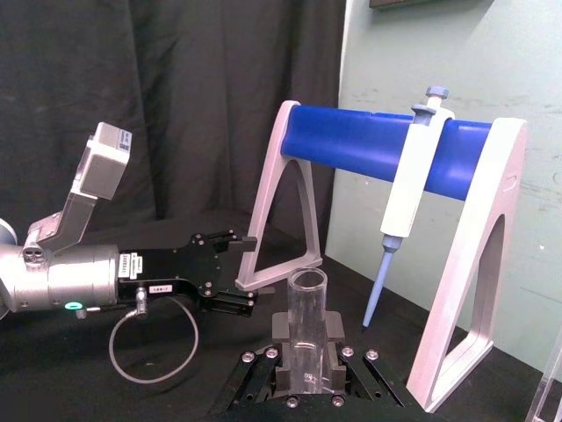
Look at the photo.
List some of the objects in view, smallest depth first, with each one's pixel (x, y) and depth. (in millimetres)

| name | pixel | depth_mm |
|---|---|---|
| white and blue pipette | [425, 129] | 303 |
| black curtain | [199, 86] | 752 |

